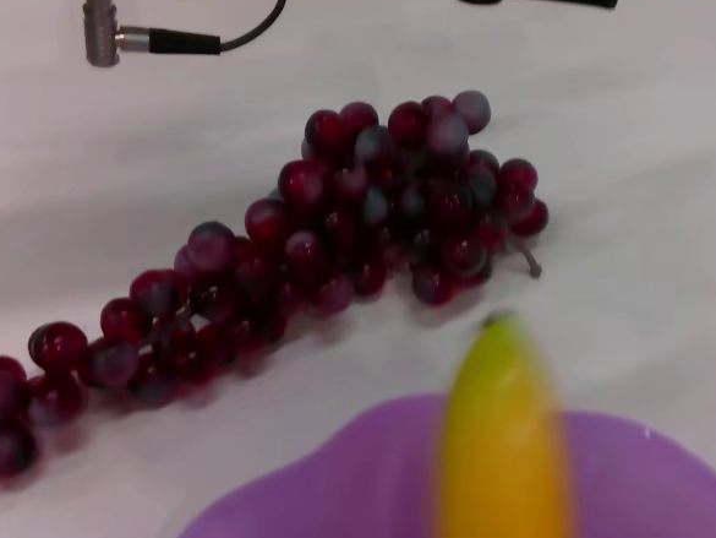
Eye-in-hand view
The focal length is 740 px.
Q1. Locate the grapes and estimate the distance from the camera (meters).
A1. (339, 239), 0.372m

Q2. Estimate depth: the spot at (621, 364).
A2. 0.362m

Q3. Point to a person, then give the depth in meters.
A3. not visible

